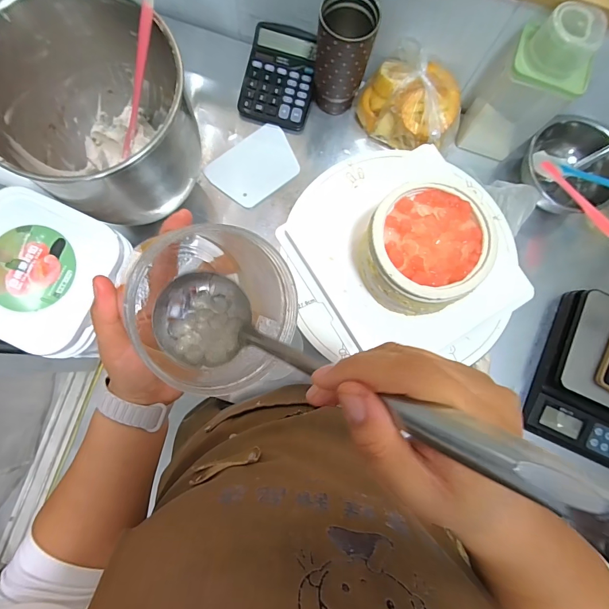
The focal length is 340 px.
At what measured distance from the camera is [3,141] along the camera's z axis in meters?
0.402

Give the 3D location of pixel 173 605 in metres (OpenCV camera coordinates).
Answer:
(-0.063, 0.146, 0.155)

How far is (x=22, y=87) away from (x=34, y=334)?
1.004ft

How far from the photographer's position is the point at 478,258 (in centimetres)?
34.5

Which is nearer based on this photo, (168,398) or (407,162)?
(168,398)

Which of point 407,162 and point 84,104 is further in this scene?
point 84,104

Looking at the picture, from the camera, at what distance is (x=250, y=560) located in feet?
0.584

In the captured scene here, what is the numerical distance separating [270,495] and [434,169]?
414 mm

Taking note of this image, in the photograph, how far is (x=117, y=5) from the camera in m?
0.418

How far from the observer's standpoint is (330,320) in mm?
407

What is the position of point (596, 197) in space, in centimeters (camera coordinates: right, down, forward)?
(50.0, -18.1, 62.3)

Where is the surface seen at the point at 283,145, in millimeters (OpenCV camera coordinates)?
(-37, -268, 603)

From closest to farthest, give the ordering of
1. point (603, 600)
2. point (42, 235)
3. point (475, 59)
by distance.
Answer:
1. point (603, 600)
2. point (42, 235)
3. point (475, 59)

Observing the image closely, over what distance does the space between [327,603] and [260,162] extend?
0.588 m

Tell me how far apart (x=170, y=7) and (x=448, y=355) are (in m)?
0.744

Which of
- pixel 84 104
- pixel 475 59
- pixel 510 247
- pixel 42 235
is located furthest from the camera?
pixel 475 59

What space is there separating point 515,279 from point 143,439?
1.486 ft

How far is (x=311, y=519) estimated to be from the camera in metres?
0.213

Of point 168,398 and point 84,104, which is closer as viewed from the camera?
point 168,398

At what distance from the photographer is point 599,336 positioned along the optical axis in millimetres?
547

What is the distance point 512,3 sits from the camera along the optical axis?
48.9cm

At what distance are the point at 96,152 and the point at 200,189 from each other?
0.164 metres

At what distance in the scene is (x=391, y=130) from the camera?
59.7 centimetres
